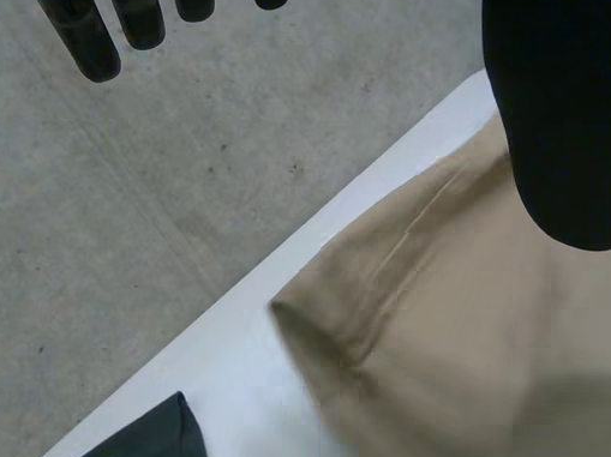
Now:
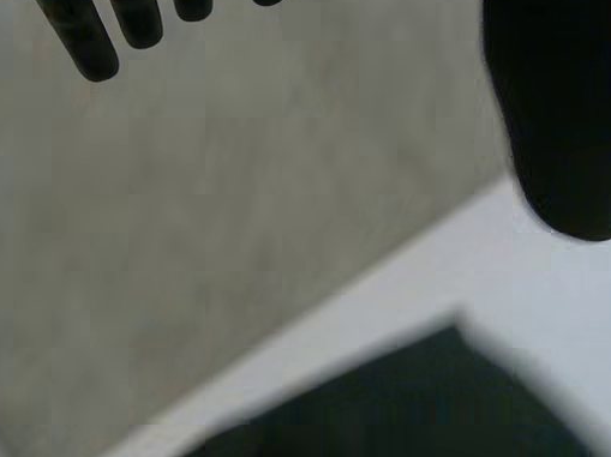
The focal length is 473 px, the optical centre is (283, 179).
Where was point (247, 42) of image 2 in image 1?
[5, 128]
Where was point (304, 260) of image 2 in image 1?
[96, 337]
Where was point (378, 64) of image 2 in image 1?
[153, 130]
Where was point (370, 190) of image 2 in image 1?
[161, 253]
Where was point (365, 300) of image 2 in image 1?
[156, 368]
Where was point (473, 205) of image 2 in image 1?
[273, 250]
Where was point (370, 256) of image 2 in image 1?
[170, 319]
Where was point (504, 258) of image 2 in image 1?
[263, 307]
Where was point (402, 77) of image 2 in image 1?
[181, 139]
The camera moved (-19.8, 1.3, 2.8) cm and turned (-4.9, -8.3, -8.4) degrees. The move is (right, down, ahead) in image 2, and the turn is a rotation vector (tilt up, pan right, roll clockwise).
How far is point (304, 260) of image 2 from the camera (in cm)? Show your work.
Match in image 1: (96, 337)
Lens distortion: small
Without the rotation = (96, 337) rotated by (4.9, 8.3, 8.4) degrees = (158, 265)
Parallax in x = 158 − 304 = -146 px
Pixels from centre = 158 − 283 = -125 px
Depth = (focal length × move right − pixels from centre × move ahead) / parallax = (473 × (-19.8) − (-125) × 2.8) / (-146) = (-9365.4 − (-350)) / (-146) = -9015.4 / (-146) = 61.7 cm
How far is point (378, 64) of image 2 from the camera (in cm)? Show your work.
Match in image 1: (153, 130)
Lens distortion: small
Without the rotation = (153, 130) rotated by (4.9, 8.3, 8.4) degrees = (234, 77)
Parallax in x = 234 − 378 = -144 px
Pixels from centre = 234 − 283 = -49 px
Depth = (focal length × move right − pixels from centre × move ahead) / parallax = (473 × (-19.8) − (-49) × 2.8) / (-144) = (-9365.4 − (-137.2)) / (-144) = -9228.2 / (-144) = 64.1 cm
